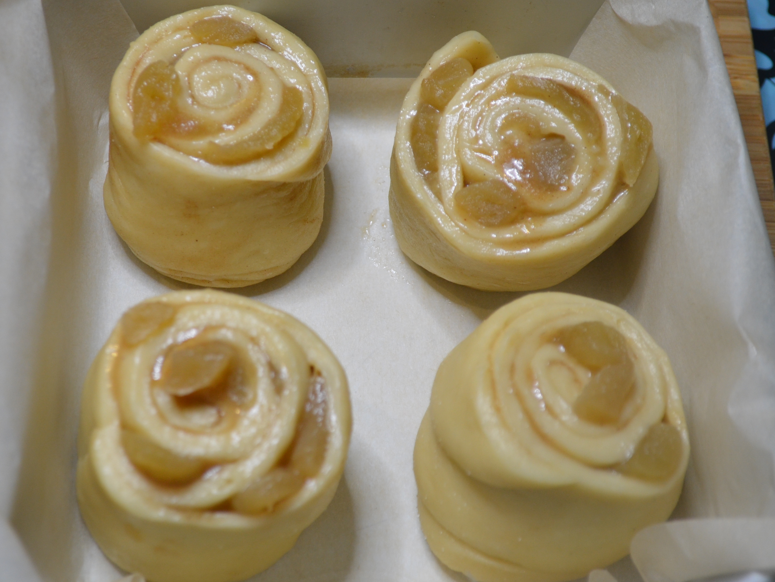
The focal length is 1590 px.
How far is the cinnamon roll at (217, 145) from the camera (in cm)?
52.1
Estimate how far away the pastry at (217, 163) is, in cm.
52.1
